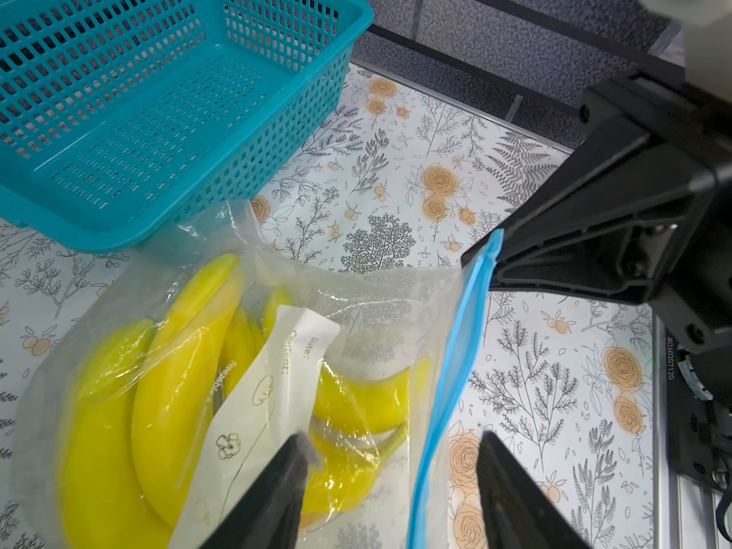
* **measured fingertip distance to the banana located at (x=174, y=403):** 13.8 cm
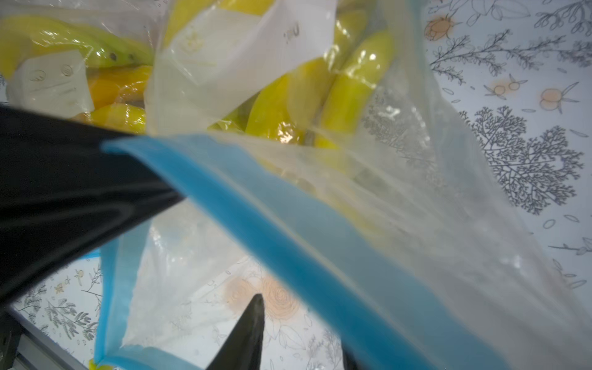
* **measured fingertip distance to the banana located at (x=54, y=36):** 29.1 cm
